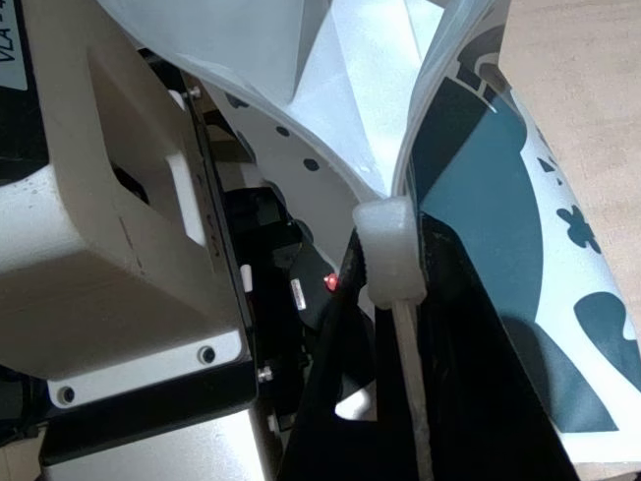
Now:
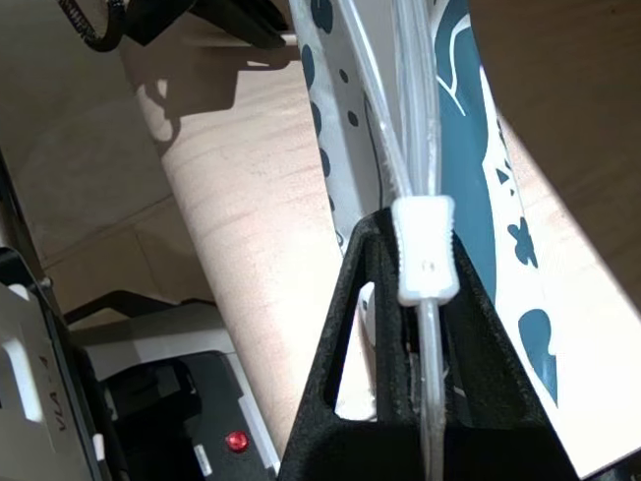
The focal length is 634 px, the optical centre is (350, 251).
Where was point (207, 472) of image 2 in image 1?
[301, 307]
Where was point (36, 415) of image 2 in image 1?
[200, 238]
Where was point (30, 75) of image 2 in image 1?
out of view
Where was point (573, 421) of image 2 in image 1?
out of view
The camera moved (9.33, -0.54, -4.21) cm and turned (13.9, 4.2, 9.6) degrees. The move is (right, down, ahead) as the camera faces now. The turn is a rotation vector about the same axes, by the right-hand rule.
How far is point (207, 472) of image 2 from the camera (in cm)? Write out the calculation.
Match in image 1: (301, 307)
Lens distortion: small
With the camera's turn undone = (301, 307) rotated by (-13.9, -4.2, -9.6) degrees = (274, 481)
Parallax in x = 274 - 207 = 67 px
Pixels from centre = 274 - 350 = -76 px
Depth = (focal length · move right - pixels from centre · move ahead) / parallax = (634 · 9.33 - (-76) · (-4.21)) / 67 = (5915.22 - 319.96) / 67 = 5595.26 / 67 = 83.5 cm
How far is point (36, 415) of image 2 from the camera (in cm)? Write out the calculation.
Match in image 1: (200, 238)
Lens distortion: small
With the camera's turn undone = (200, 238) rotated by (-13.9, -4.2, -9.6) degrees = (158, 426)
Parallax in x = 158 - 36 = 122 px
Pixels from centre = 158 - 350 = -192 px
Depth = (focal length · move right - pixels from centre · move ahead) / parallax = (634 · 9.33 - (-192) · (-4.21)) / 122 = (5915.22 - 808.32) / 122 = 5106.9 / 122 = 41.9 cm
